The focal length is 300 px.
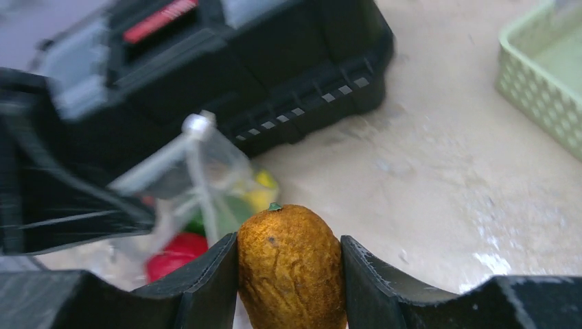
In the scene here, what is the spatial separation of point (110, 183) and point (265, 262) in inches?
5.90

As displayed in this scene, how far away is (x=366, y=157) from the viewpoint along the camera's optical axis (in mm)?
392

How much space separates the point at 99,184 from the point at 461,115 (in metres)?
0.382

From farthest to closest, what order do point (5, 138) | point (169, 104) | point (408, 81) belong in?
1. point (408, 81)
2. point (169, 104)
3. point (5, 138)

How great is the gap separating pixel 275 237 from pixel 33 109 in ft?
0.470

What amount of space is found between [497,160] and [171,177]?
1.117 feet

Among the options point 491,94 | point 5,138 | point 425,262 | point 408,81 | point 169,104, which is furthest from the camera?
point 408,81

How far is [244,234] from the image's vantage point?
12.5cm

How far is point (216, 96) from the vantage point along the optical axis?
1.003ft

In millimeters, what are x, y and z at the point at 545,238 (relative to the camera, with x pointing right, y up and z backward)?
(250, -71, -295)

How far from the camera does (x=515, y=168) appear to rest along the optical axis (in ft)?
1.066

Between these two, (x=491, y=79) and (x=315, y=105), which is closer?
(x=315, y=105)

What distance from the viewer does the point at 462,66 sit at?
1.265ft

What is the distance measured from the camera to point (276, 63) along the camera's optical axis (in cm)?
28.7

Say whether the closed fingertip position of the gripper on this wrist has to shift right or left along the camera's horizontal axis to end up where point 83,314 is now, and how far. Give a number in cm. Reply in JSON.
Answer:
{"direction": "left", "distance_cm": 2.5}

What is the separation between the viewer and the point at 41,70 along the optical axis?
360 mm

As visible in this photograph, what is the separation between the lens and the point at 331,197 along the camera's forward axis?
0.392m

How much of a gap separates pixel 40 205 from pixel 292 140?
0.955ft

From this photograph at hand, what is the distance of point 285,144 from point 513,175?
28.6 cm

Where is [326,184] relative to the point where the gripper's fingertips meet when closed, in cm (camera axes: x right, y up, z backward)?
(4.2, 1.4, -25.4)

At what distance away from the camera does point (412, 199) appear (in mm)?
354

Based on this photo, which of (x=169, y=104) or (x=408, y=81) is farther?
(x=408, y=81)

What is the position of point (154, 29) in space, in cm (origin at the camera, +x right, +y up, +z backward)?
(-14.8, 14.4, -30.6)

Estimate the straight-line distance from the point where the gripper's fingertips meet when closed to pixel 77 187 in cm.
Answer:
14.2

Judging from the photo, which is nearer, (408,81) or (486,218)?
(486,218)

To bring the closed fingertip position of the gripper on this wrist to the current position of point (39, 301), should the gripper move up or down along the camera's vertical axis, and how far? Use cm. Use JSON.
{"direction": "up", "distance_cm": 2.2}

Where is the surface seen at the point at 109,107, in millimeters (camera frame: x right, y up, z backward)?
(-184, 59, -290)
